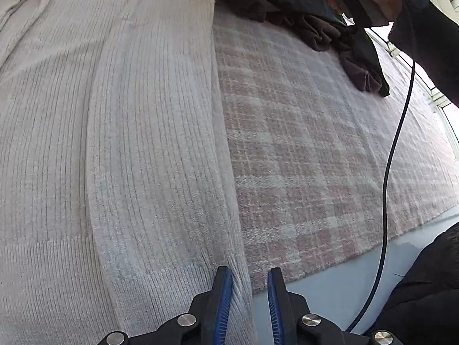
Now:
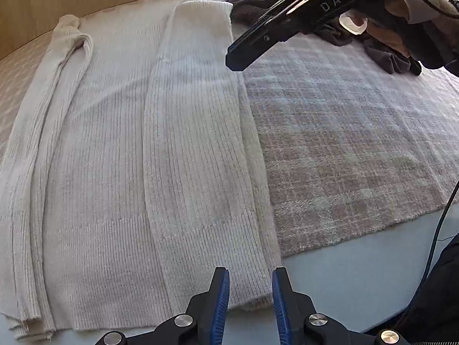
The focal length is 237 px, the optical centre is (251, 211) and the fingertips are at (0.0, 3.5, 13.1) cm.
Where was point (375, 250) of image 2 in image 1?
[335, 284]
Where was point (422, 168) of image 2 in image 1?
[381, 196]
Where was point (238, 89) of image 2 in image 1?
[211, 78]
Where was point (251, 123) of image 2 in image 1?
[222, 124]
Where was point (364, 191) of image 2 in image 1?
[330, 220]
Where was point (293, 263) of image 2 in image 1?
[261, 300]
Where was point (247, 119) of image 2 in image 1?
[218, 119]
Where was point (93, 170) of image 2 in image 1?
[15, 161]
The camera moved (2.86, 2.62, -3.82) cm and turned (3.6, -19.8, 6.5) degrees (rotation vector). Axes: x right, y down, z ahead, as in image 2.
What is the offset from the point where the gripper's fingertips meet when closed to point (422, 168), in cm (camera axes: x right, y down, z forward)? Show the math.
In image 1: (381, 196)
Lens distortion: too large to triangulate
Depth by eye ~ 23.3 cm
Right of the camera ~ 21.1 cm
Down from the camera ~ -5.3 cm
From the fingertips = (right, down, depth) - fingertips = (21.1, -5.3, 23.3) - (0.0, 3.5, 13.1) = (21.1, -8.8, 10.2) cm
Between the fingers? no
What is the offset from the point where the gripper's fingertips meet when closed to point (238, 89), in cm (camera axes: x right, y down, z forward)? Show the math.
In image 1: (211, 78)
Lens distortion: too large to triangulate
Depth by eye ~ 22.3 cm
Right of the camera ~ -1.4 cm
Down from the camera ~ -12.6 cm
From the fingertips = (right, down, depth) - fingertips = (-1.4, -12.6, 22.3) - (0.0, 3.5, 13.1) = (-1.4, -16.1, 9.2) cm
Between the fingers? no
